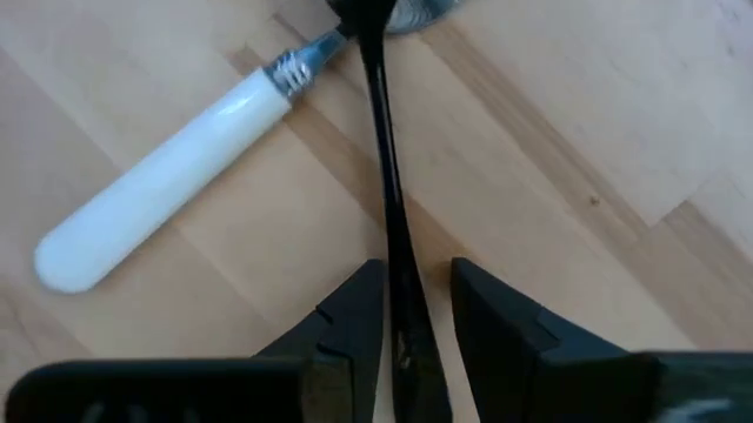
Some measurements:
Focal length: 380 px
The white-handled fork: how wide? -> ~15 millimetres
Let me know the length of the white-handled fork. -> ~106 millimetres
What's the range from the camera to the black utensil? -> ~98 millimetres
